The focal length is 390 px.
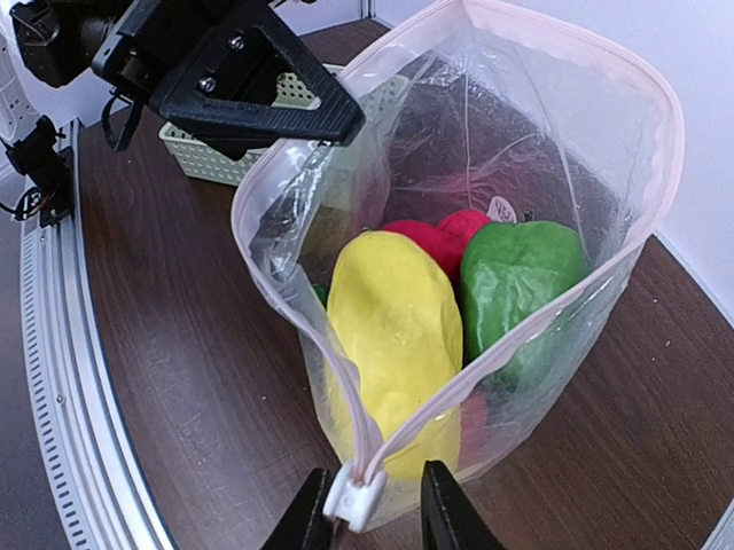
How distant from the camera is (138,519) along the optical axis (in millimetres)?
281

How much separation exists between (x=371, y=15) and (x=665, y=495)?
3.486ft

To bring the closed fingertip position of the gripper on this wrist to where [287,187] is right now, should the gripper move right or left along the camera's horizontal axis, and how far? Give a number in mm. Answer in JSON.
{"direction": "left", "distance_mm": 34}

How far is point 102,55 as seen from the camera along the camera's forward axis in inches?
4.41

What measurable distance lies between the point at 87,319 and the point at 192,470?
23.6cm

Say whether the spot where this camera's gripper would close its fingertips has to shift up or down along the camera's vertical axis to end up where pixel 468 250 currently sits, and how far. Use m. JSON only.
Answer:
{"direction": "up", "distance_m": 0.066}

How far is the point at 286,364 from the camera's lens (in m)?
0.374

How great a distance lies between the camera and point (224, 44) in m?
0.133

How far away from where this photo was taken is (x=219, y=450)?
12.87 inches

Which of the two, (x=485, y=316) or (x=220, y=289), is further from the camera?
(x=220, y=289)

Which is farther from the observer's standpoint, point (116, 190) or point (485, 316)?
point (116, 190)

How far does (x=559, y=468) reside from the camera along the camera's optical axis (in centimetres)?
31.5

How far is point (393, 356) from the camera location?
149 mm

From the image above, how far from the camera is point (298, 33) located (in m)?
0.756

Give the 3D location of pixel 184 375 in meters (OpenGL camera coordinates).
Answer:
(-0.197, -0.107, -0.364)

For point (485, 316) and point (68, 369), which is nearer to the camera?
point (485, 316)

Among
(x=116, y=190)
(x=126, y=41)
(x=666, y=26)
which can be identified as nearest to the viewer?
(x=126, y=41)

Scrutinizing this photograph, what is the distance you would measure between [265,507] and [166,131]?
46.1cm

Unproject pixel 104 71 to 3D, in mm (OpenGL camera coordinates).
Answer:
(-105, 79, -113)

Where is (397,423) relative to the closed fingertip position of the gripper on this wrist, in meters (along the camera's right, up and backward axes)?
(0.008, -0.002, -0.048)

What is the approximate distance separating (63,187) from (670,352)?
91.7cm

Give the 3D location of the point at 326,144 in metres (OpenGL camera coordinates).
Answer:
(-0.018, 0.049, -0.144)

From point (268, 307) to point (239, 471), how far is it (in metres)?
0.174

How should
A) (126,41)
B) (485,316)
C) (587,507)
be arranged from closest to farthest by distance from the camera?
1. (126,41)
2. (485,316)
3. (587,507)

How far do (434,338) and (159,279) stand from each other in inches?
15.40

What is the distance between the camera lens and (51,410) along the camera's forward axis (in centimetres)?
32.7

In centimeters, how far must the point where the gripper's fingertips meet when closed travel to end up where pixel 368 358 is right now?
6.2
